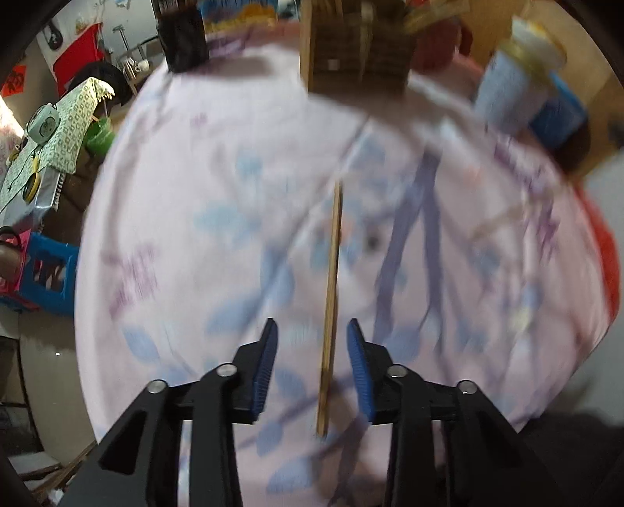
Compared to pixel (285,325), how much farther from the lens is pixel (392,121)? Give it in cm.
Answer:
7.8 cm.
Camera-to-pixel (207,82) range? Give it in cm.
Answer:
25.9 cm.
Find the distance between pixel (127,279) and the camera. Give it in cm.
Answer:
16.8 cm.
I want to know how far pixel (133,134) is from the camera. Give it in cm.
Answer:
21.5 cm.
